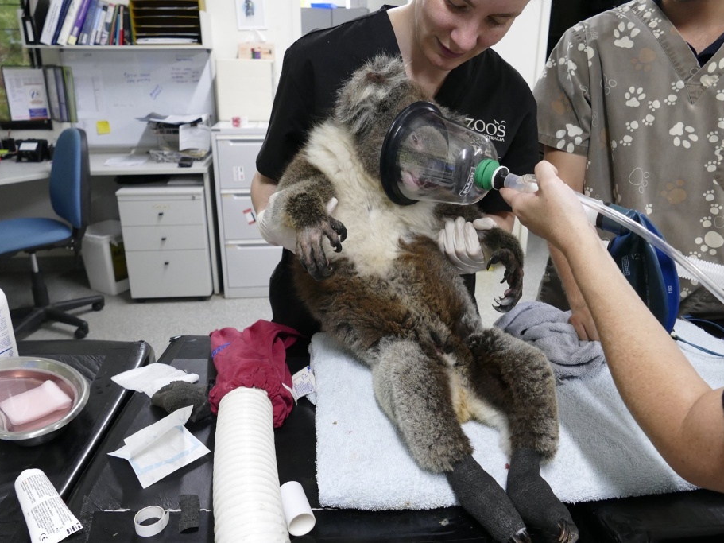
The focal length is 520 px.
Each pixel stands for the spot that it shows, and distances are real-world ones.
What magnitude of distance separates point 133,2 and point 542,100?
12.0 feet

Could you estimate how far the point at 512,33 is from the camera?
13.8ft

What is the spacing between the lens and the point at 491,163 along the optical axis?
3.81ft

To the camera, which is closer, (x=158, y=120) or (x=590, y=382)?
(x=590, y=382)

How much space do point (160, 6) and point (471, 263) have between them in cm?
380

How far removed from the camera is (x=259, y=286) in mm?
4471

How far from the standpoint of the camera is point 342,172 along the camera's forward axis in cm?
148

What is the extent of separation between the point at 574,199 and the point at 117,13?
14.1ft

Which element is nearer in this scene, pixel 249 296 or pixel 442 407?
pixel 442 407

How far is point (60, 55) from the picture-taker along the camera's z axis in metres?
4.42

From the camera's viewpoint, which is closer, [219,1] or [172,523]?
[172,523]

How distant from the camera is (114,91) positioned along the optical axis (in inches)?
179

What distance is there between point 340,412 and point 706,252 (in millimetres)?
1222

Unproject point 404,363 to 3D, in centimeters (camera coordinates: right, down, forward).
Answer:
(10, 22, 122)

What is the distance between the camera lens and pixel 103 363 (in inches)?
57.9

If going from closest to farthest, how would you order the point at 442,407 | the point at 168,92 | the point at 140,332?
the point at 442,407 < the point at 140,332 < the point at 168,92

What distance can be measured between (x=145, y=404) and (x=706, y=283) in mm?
1284

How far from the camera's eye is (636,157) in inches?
61.0

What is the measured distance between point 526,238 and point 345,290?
13.0 feet

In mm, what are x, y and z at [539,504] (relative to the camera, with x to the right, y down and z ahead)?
(326, 428, 945)

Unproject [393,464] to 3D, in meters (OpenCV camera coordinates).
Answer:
(0.07, 0.39, 1.05)

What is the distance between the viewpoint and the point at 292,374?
1443 millimetres

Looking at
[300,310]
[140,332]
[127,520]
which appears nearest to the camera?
[127,520]
